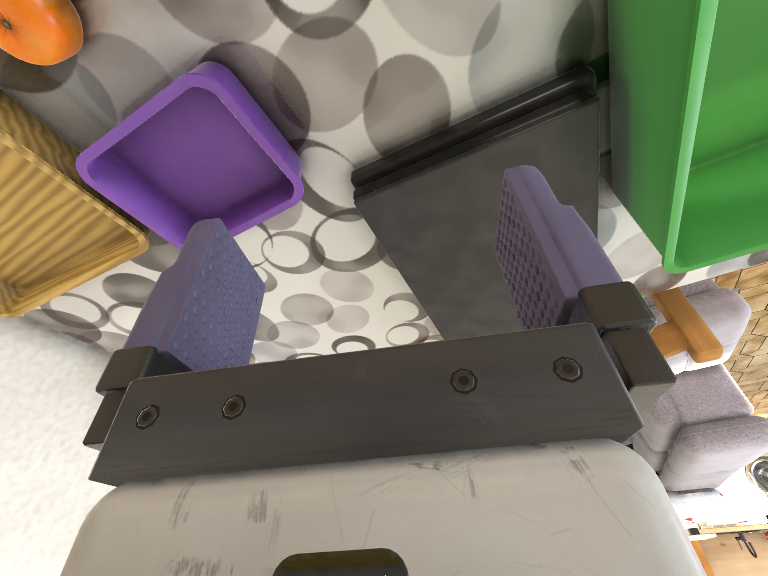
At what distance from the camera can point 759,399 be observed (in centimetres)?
326.3

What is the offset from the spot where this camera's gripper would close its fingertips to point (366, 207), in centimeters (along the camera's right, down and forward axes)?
(-1.3, -6.7, 24.8)

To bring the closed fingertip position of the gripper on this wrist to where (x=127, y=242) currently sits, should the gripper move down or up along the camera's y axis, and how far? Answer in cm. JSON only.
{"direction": "up", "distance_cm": 3.7}

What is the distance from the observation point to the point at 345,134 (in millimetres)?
365

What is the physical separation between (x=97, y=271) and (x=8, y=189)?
0.12 m

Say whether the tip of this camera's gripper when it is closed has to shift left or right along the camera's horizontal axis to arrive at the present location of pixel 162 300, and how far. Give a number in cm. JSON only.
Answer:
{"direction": "left", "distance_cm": 5.5}

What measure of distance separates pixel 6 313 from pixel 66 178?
306 millimetres

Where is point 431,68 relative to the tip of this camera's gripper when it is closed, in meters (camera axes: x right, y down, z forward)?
(0.049, -0.181, 0.191)

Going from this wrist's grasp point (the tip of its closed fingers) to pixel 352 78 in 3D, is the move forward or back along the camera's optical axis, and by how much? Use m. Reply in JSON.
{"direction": "forward", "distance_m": 0.194}

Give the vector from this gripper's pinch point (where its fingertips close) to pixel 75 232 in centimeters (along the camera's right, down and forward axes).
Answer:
(-38.3, -5.1, 31.3)

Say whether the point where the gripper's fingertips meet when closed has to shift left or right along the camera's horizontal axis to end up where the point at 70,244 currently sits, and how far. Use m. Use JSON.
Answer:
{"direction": "left", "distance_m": 0.403}

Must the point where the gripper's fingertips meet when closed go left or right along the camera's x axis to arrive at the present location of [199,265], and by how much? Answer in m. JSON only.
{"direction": "left", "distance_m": 0.049}

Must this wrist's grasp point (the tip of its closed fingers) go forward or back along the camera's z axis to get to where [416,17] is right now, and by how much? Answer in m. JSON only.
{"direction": "forward", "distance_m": 0.161}

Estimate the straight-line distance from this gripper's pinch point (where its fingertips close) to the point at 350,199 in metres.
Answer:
0.31

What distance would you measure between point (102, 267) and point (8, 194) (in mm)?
119

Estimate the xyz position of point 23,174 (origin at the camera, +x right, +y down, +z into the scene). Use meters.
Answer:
(-0.389, -0.123, 0.379)

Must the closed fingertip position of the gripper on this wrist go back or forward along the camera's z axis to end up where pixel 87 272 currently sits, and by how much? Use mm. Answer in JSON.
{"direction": "forward", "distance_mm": 308}

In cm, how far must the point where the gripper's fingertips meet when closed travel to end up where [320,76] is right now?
26.4

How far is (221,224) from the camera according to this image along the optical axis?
120 millimetres

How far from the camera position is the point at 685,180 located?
272 millimetres
